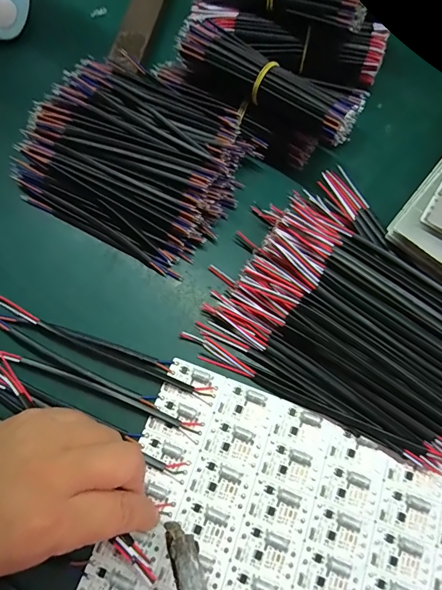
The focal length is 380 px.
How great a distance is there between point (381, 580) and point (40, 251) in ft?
1.060

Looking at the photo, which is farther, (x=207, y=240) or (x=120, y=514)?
(x=207, y=240)

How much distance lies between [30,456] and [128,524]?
62mm

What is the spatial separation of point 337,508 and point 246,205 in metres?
0.230

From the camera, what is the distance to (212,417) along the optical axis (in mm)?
259

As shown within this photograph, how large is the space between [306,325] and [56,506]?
6.91 inches

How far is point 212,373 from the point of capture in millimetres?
268

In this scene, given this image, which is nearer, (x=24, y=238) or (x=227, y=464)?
(x=227, y=464)

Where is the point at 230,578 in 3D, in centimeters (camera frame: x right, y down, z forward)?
(0.6, 17.2, 22.9)

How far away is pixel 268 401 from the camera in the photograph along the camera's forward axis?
26.4cm

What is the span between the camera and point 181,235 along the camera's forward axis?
28.3 cm

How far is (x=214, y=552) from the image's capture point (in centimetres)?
23.3

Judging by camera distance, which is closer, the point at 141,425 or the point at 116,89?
the point at 141,425

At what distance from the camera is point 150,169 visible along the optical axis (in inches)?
11.09

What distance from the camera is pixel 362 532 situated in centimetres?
24.1

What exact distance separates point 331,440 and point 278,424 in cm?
3.8

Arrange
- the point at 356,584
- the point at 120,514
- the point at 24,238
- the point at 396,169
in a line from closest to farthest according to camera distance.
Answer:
the point at 120,514, the point at 356,584, the point at 24,238, the point at 396,169

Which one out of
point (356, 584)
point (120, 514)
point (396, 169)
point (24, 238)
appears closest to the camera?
point (120, 514)

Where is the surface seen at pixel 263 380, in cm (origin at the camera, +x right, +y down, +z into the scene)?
(2.9, 6.0, 26.4)

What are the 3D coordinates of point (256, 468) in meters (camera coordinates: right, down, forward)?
(0.023, 0.115, 0.250)

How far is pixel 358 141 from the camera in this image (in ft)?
1.116

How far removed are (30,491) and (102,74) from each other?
30.1cm

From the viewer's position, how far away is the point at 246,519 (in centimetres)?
24.0
